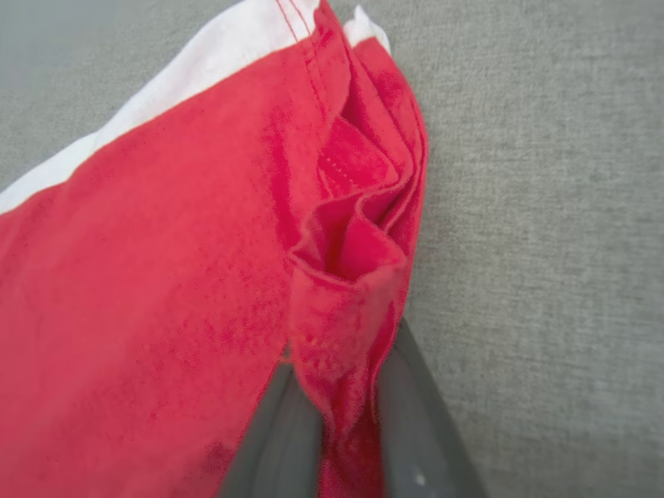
For point (526, 19) versus point (173, 124), closer to the camera is point (526, 19).
In camera coordinates, the red fabric garment seen at (103, 312) has a depth of 12.6 centimetres.
The image puts point (62, 222) at a depth of 14.5 centimetres.
The z-distance from the camera to point (211, 274) is 11.6 centimetres.
Seen from the camera, point (91, 409) lies at a depth of 11.3 centimetres.
Looking through the camera, point (133, 279) is about 12.6 centimetres away.
